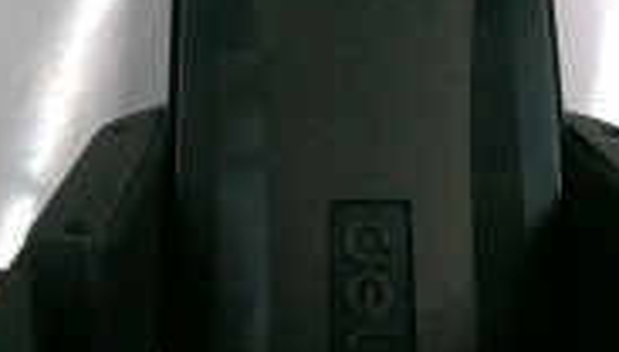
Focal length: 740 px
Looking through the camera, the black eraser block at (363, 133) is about 8 cm away.
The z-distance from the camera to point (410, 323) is 8 cm.
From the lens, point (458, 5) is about 8 cm away.
